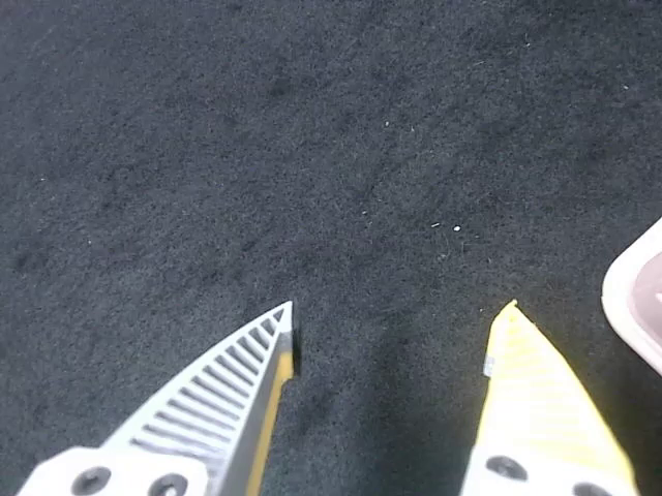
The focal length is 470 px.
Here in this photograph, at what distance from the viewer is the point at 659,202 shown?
0.18 meters
